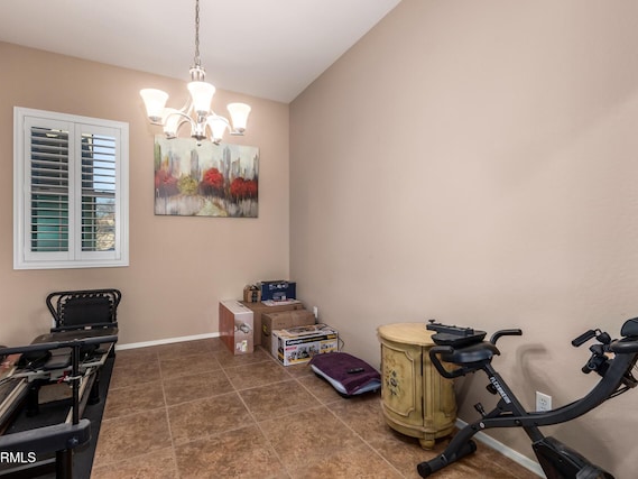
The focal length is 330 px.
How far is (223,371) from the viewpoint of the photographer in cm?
316

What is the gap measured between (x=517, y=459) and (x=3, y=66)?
534cm

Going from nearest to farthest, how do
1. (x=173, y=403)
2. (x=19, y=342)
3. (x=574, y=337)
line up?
(x=574, y=337) → (x=173, y=403) → (x=19, y=342)

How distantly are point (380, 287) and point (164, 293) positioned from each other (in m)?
2.64

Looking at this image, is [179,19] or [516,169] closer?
[516,169]

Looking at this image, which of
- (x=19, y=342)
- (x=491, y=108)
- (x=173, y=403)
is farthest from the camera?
(x=19, y=342)

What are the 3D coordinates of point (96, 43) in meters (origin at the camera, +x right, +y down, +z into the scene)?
(-2.19, -1.94, 3.20)

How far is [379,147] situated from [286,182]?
6.61 feet

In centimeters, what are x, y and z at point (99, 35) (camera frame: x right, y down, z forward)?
(-209, -194, 307)

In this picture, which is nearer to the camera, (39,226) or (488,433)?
(488,433)

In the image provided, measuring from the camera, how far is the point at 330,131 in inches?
145

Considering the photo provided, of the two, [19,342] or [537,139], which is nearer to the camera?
[537,139]

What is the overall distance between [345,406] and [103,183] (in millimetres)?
3394

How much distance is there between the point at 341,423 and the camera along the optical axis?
2.30m

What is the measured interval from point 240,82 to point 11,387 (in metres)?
3.65

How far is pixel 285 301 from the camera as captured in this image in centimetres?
421

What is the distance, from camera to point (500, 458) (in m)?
1.92

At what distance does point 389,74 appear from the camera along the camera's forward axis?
9.19ft

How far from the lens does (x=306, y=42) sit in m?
3.21

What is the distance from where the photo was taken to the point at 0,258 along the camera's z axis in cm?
320

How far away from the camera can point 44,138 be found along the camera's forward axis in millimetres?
3341

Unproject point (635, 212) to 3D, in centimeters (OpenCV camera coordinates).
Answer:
(139, -12, 145)

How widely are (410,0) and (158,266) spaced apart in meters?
3.70
